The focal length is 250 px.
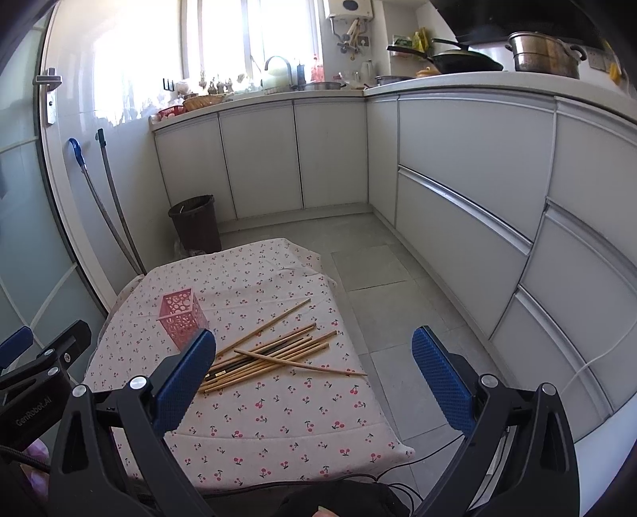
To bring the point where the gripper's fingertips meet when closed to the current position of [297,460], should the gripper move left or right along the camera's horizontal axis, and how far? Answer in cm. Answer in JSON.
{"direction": "left", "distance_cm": 2.4}

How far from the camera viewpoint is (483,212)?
53.6 cm

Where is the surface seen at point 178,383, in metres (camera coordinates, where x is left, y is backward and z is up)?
(0.050, -0.072, -0.045)

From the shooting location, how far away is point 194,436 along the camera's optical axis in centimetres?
28.0

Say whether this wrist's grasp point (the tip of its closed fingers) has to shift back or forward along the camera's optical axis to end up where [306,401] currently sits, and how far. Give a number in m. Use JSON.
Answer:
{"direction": "forward", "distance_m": 0.211}

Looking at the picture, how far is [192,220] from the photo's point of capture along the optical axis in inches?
42.41

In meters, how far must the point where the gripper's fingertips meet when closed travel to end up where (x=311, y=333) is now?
0.345

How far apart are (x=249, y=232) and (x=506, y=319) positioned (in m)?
1.347

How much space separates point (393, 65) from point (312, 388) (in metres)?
1.800

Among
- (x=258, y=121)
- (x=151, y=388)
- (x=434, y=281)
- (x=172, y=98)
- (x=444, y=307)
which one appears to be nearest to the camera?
(x=151, y=388)

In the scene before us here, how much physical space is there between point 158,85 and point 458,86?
5.239 feet

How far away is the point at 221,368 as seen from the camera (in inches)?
15.40

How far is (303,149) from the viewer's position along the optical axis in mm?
1247

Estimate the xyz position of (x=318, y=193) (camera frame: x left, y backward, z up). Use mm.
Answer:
(-25, -1407, 410)

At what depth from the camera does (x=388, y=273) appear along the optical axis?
1.018 m

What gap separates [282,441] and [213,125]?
1365 millimetres

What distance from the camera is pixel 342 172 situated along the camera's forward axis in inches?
53.20

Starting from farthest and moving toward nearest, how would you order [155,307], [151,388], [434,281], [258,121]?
1. [258,121]
2. [434,281]
3. [155,307]
4. [151,388]

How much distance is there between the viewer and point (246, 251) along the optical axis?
0.728 metres

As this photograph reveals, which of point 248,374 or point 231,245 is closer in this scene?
point 248,374

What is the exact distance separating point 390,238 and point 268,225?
2.392 feet

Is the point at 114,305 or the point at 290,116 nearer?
the point at 114,305

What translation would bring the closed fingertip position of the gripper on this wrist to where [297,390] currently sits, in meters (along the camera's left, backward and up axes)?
(0.029, -0.228, -0.169)

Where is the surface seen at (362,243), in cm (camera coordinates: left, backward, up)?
(-24.7, -124.1, 10.0)

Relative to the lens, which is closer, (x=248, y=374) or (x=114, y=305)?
(x=248, y=374)

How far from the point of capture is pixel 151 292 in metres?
0.597

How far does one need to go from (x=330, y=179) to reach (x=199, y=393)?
1.279 metres
